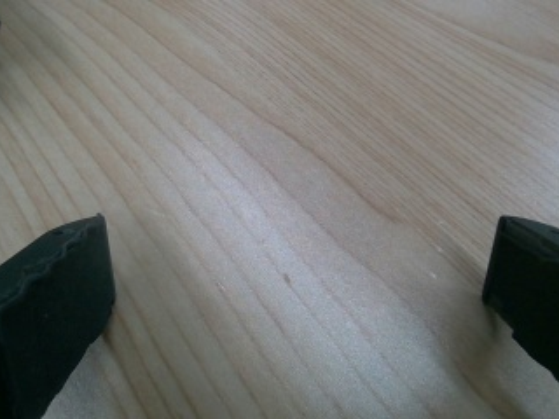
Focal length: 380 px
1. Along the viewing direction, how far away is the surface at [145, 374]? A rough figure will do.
9 centimetres
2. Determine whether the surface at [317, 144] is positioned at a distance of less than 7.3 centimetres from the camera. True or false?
False
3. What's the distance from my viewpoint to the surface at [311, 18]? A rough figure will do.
14 centimetres
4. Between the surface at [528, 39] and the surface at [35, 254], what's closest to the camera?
The surface at [35, 254]
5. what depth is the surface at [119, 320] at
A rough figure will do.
9 centimetres
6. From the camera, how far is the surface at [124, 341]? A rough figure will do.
9 centimetres
